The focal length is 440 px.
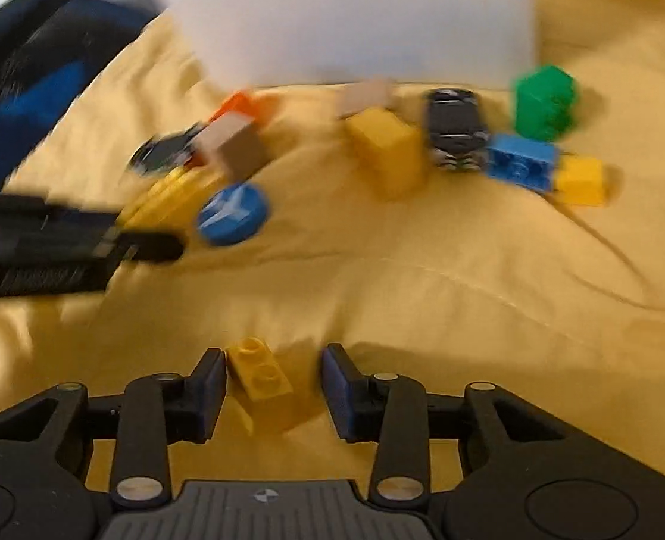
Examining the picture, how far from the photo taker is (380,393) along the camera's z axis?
10.2 cm

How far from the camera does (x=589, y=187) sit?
166mm

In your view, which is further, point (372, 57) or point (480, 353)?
point (372, 57)

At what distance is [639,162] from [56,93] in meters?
0.75

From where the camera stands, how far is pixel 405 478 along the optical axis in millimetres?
64

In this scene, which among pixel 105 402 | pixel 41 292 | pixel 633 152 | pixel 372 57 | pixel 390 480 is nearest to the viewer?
pixel 390 480

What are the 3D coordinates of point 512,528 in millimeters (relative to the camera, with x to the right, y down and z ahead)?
(26, 36, 51)

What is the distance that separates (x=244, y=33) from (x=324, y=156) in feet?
0.36

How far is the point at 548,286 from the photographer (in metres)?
0.16

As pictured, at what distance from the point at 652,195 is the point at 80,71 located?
2.540ft

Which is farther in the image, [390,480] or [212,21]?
[212,21]

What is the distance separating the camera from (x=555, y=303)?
0.15 metres

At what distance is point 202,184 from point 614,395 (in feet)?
0.74

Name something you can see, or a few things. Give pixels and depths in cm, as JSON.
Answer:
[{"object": "small yellow brick", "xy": [258, 370], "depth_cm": 13.8}]

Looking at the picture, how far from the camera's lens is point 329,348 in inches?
5.28

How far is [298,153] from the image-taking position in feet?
0.82

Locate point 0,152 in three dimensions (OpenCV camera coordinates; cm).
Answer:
(-53.8, -19.3, 55.7)

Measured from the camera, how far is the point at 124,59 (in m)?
0.40
